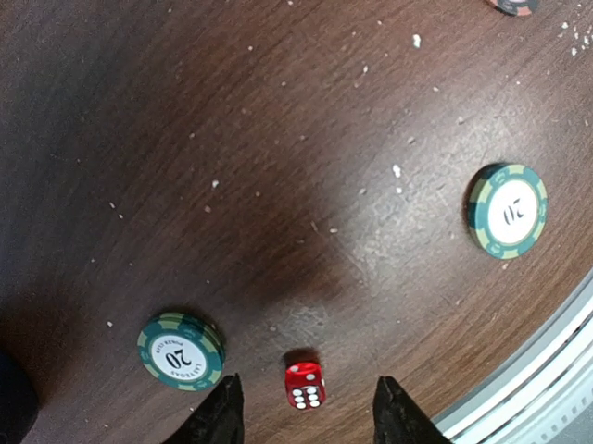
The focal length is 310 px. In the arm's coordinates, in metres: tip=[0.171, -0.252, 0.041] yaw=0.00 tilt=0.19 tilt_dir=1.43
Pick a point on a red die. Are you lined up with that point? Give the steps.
Red die: at (306, 384)
Going straight down, the gripper lands at: (306, 336)
Offset right in the picture ~ 0.000 m
Offset up in the picture ~ -0.015 m
Picture right, in the arm's axes = (cos(yaw), sin(yaw)) = (cos(0.00), sin(0.00)) = (1.000, 0.000)
Picture up, in the arm's axes = (-sin(yaw), cos(yaw)) = (0.000, 1.000)
Move = offset right * picture right + offset up * picture up = 0.000 * (1.000, 0.000) + (-0.015) * (0.000, 1.000) = (0.000, -0.015) m
Target = tip + move = (0.171, -0.252) + (0.000, -0.015) = (0.171, -0.267) m
Distance to move = sqrt(0.000**2 + (-0.015)**2) = 0.015 m
Lined up (within 0.02 m)? 0.015 < 0.02, so yes
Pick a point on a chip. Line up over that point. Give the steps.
Chip: at (507, 205)
Going straight down, the gripper lands at: (306, 336)
Offset right in the picture ~ 0.080 m
Offset up in the picture ~ 0.058 m
Picture right, in the arm's axes = (cos(yaw), sin(yaw)) = (cos(0.00), sin(0.00)) = (1.000, 0.000)
Picture up, in the arm's axes = (-sin(yaw), cos(yaw)) = (0.000, 1.000)
Move = offset right * picture right + offset up * picture up = 0.080 * (1.000, 0.000) + 0.058 * (0.000, 1.000) = (0.080, 0.058) m
Target = tip + move = (0.171, -0.252) + (0.080, 0.058) = (0.251, -0.194) m
Distance to move = sqrt(0.080**2 + 0.058**2) = 0.099 m
Lined up to begin with (within 0.02 m)? 0.099 >= 0.02, so no
